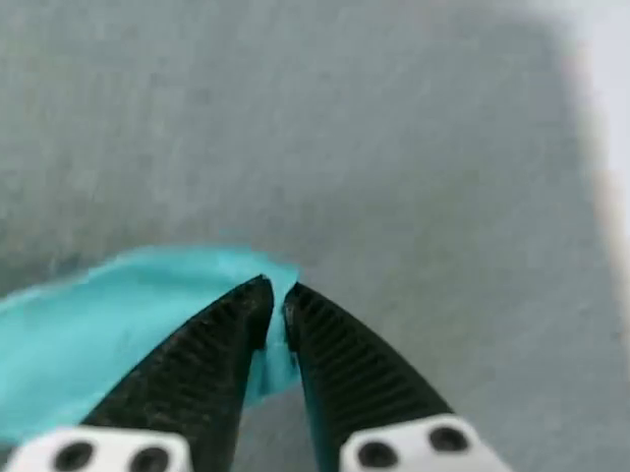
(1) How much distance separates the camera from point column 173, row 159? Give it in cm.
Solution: 35.0 cm
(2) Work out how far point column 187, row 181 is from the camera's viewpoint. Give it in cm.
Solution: 35.0 cm
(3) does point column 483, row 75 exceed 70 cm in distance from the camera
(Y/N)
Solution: N
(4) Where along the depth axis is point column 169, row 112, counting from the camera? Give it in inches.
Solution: 14.1 in
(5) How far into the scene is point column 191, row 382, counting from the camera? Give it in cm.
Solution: 9.2 cm
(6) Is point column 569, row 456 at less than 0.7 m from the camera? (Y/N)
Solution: Y
